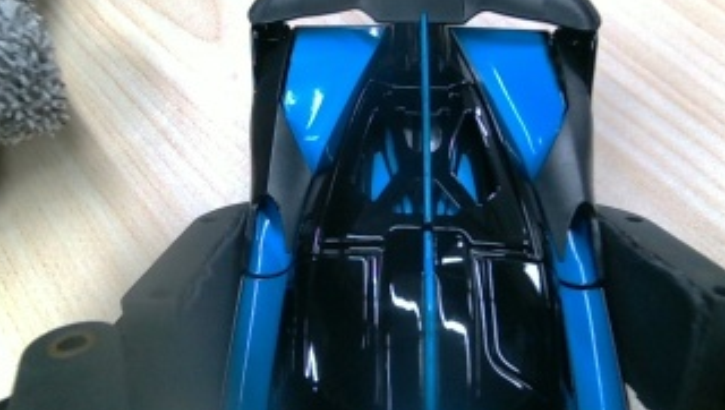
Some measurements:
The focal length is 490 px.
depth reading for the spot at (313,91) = 9 cm.
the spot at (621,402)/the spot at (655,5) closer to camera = The spot at (621,402).
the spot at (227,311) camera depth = 7 cm.
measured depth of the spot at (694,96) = 13 cm.
